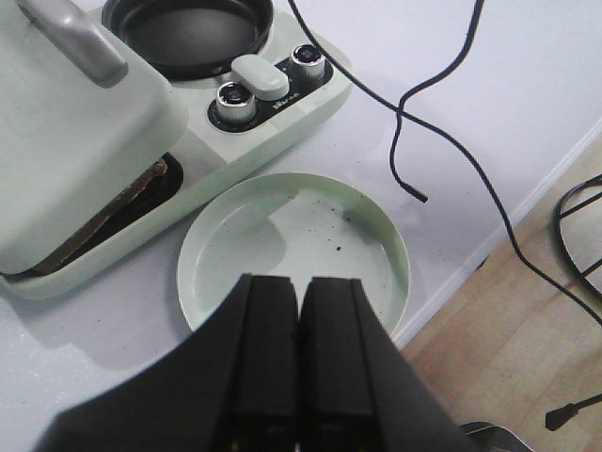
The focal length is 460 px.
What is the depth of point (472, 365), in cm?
111.3
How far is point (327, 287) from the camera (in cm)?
10.6
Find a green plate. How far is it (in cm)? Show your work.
Location: (297, 226)
Opposite edges: (182, 249), (407, 255)
Span in the image = sqrt((407 - 182)^2 + (255 - 249)^2) = 225 px
Physical span: about 18.2 cm
Depth = focal length * physical span / span in the image = 460 * 18.2 / 225 = 37.2 cm
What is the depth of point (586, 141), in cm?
48.5
